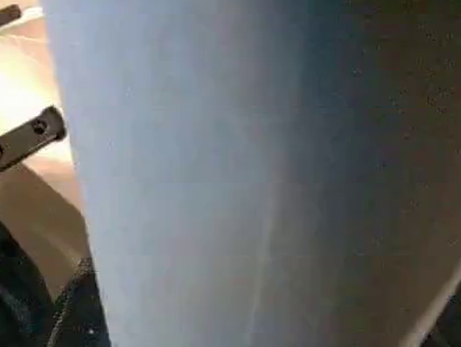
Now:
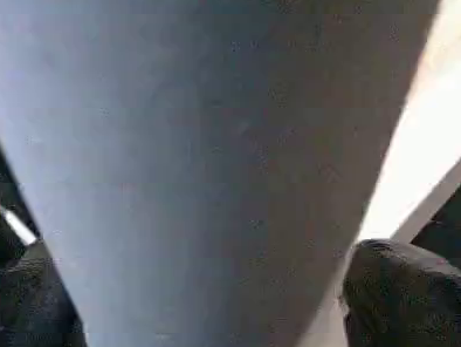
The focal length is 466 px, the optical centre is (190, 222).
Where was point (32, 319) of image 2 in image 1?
on the gripper
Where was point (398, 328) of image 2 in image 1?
on the gripper
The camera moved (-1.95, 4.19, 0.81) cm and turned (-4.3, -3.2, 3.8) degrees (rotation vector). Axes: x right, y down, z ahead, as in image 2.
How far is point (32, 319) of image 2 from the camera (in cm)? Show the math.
Same point in image 1: it moves with the camera, so can't triangulate
Depth ≈ 7.1 cm
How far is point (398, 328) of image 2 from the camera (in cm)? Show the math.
Same point in image 1: it moves with the camera, so can't triangulate
Depth ≈ 7.9 cm
